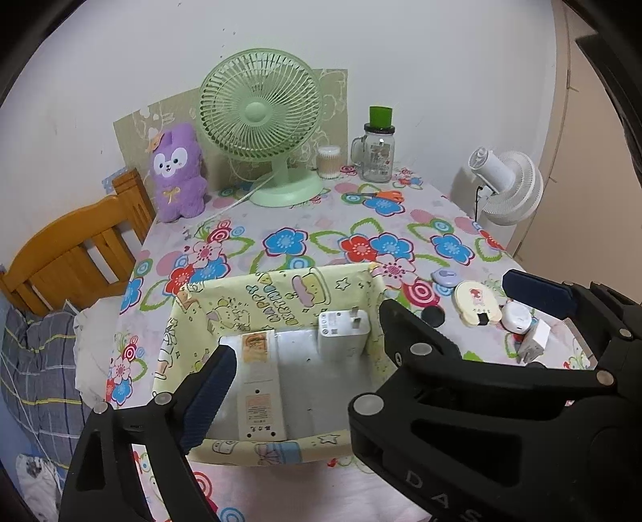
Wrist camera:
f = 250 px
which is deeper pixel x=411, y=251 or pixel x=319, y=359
Pixel x=411, y=251
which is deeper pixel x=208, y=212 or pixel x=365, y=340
Pixel x=208, y=212
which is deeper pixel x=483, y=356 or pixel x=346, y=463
Pixel x=483, y=356
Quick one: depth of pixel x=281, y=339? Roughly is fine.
Around 28cm
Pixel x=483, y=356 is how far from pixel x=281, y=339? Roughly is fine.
Around 25cm
